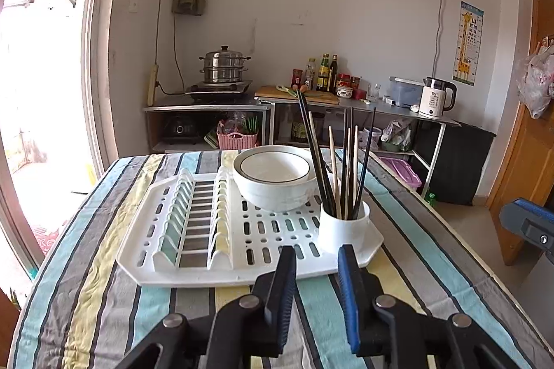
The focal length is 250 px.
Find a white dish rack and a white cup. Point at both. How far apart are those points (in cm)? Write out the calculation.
White dish rack: at (194, 232), depth: about 32.7 cm
White cup: at (336, 232), depth: about 30.4 cm
Offset in the image plane: about 19.7 cm
Depth offset = 32.7 - 30.4 = 2.3 cm
Distance = sqrt(offset in the image plane^2 + depth offset^2) = sqrt(19.7^2 + 2.3^2) = 19.8 cm
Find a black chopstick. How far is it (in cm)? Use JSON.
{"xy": [354, 210], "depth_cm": 31.3}
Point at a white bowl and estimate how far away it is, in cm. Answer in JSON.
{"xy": [258, 167], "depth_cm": 41.0}
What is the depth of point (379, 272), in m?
0.31
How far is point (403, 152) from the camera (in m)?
1.57
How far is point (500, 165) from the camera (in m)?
1.64
